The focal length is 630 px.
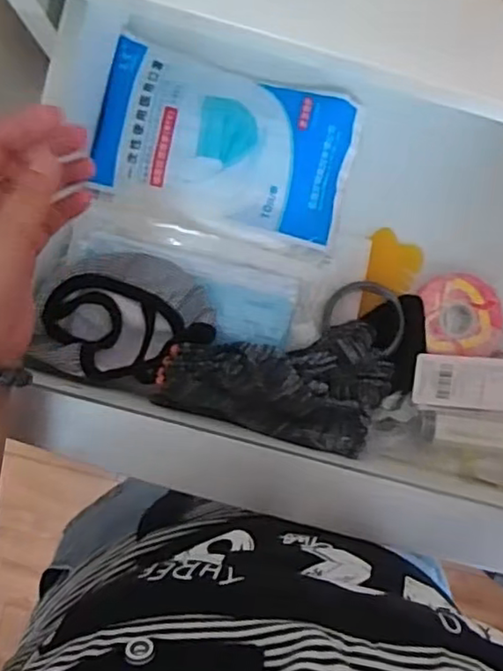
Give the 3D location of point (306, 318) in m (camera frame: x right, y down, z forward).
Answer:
(0.048, -0.013, 0.543)

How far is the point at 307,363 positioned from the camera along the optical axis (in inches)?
18.92

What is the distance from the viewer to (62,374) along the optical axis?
0.490m

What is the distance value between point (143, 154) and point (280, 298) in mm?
163

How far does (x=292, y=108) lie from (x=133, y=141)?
0.435 ft

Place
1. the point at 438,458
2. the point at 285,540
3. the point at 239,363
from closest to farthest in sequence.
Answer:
1. the point at 285,540
2. the point at 239,363
3. the point at 438,458

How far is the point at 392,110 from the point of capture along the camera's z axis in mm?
555

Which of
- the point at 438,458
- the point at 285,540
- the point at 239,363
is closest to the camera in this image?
the point at 285,540

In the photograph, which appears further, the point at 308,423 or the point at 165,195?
the point at 165,195

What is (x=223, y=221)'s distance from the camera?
1.767 feet

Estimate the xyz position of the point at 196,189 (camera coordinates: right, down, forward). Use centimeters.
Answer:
(-4.5, -11.9, 53.7)

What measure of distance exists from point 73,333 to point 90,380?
0.157 feet

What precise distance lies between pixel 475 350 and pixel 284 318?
0.550 ft

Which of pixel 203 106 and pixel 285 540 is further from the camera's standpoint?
pixel 203 106

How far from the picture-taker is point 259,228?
538 millimetres

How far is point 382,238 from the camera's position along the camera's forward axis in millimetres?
562

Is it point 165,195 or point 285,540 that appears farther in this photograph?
point 165,195

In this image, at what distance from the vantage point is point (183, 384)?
1.586ft

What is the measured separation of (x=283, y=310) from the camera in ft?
1.764

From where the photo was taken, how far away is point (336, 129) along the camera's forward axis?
0.544 meters

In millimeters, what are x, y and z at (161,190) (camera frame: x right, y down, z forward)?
(-73, -119, 542)

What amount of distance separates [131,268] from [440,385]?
27.8cm

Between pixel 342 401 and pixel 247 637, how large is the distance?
25.0 centimetres
